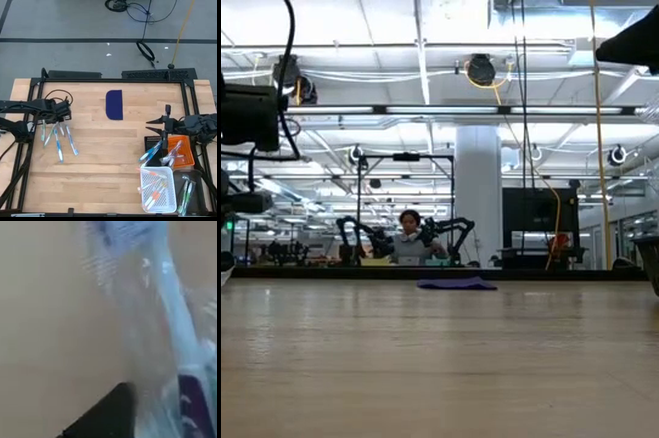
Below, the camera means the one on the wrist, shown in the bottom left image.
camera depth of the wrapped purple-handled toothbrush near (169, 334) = 113 millimeters.
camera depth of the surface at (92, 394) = 122 millimeters.
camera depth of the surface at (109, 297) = 116 millimeters.
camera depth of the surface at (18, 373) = 123 millimeters.
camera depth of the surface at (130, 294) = 115 millimeters.
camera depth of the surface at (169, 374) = 114 millimeters.
